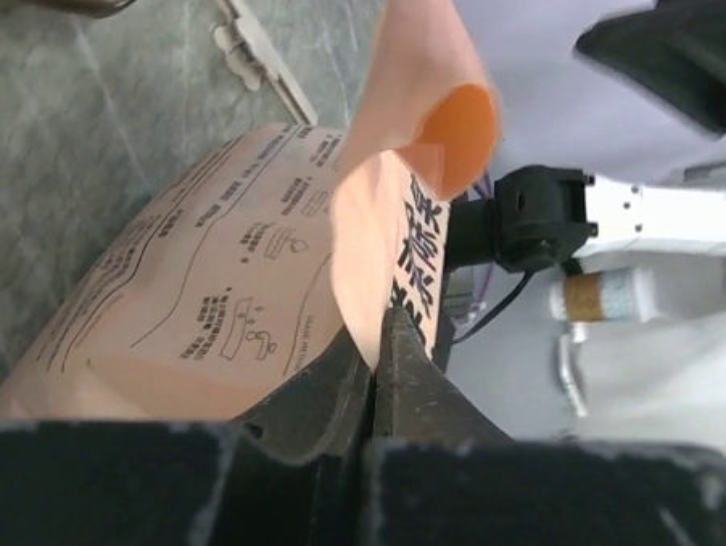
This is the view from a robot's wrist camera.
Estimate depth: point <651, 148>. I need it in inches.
31.8 inches
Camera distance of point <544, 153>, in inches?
34.0 inches
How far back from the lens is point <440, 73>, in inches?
4.1 inches
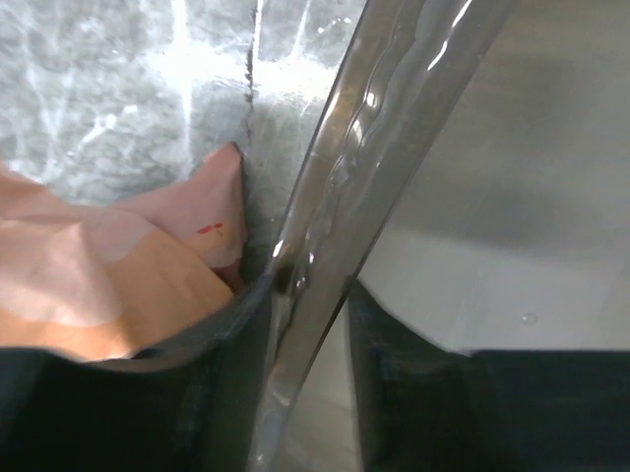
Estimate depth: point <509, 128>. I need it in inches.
7.0 inches
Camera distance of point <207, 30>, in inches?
7.5 inches
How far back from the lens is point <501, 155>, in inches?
7.2 inches
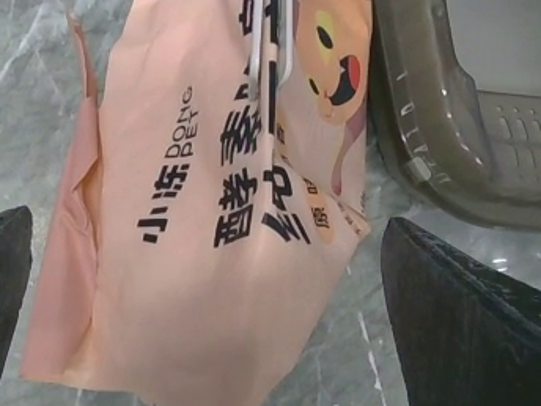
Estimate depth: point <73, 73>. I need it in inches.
13.5 inches
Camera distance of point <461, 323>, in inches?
4.0 inches
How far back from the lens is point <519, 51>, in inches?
17.0 inches
